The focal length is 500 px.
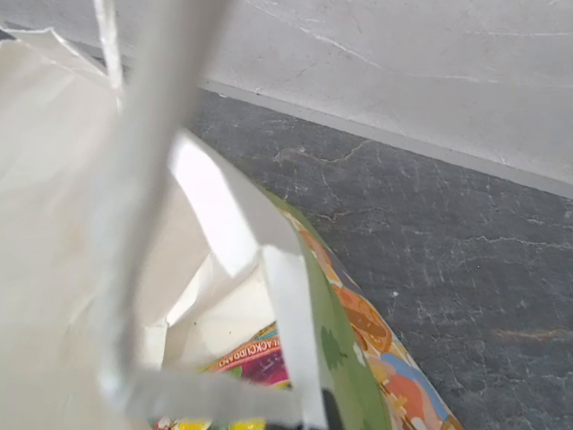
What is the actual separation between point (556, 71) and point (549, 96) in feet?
0.088

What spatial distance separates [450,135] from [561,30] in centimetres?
15.1

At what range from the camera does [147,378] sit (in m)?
0.090

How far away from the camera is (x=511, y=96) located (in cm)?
47.3

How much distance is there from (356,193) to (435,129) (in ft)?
0.427

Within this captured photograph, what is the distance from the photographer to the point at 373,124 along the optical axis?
542mm

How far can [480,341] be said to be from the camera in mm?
400

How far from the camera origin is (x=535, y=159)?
1.699 feet

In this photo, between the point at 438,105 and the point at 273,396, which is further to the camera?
the point at 438,105

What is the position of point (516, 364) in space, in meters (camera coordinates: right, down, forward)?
(0.175, 0.103, 0.392)

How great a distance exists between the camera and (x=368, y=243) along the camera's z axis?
441 mm

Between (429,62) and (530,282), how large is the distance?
0.687 ft

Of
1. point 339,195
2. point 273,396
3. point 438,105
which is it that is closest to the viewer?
point 273,396

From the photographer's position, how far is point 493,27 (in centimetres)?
42.9

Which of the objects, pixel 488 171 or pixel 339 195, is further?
pixel 488 171

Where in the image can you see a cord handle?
(181,4)

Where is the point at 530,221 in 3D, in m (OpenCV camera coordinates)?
(0.233, 0.003, 0.471)

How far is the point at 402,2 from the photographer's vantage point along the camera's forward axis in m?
0.436
